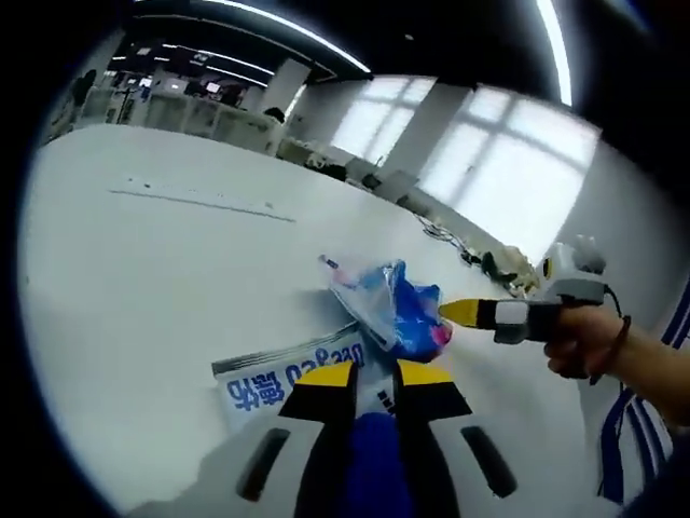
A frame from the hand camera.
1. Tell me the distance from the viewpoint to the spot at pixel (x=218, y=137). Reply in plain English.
The camera is 46.4 inches from the spot at pixel (x=218, y=137).
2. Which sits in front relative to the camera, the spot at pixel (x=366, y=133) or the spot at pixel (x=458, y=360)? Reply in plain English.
That would be the spot at pixel (x=458, y=360).
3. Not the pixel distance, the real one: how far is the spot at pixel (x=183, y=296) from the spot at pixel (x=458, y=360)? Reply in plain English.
10.4 inches
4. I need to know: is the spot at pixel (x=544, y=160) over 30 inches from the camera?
Yes.
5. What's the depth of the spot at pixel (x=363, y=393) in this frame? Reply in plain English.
4.8 inches or so.
